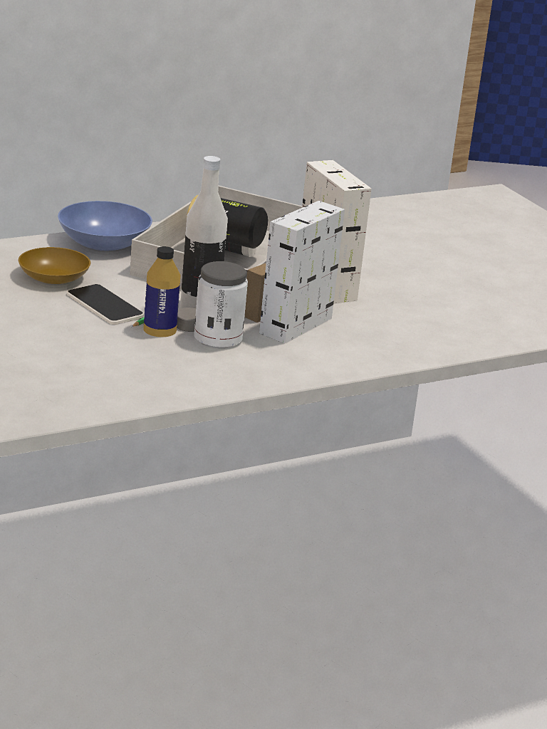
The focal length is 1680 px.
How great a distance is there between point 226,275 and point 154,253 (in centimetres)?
30.7

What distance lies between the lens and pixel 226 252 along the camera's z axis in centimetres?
344.1

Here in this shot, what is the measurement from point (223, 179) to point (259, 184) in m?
0.100

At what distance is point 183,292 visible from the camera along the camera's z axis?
3.154 metres

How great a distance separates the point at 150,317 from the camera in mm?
3048

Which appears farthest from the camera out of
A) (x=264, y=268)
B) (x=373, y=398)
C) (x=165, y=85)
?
(x=373, y=398)

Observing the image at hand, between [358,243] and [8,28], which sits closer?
[358,243]

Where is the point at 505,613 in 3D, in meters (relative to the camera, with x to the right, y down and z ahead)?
(0.526, 0.564, 3.800)

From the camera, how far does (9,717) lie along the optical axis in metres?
3.309

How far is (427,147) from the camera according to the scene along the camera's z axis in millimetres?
4115

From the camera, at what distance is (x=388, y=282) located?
338.4 centimetres

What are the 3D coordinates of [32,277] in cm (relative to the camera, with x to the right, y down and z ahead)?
(-46.1, -16.7, 320.3)

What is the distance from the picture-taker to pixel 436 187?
418.5cm

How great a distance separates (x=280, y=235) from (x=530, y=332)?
55.7 cm

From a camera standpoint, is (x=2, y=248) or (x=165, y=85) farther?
(x=165, y=85)

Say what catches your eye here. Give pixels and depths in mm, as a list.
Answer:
- bowl (104, 223): 3486 mm
- bottle (162, 295): 3023 mm

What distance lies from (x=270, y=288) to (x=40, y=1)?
87.1 cm

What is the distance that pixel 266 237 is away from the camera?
3534 millimetres
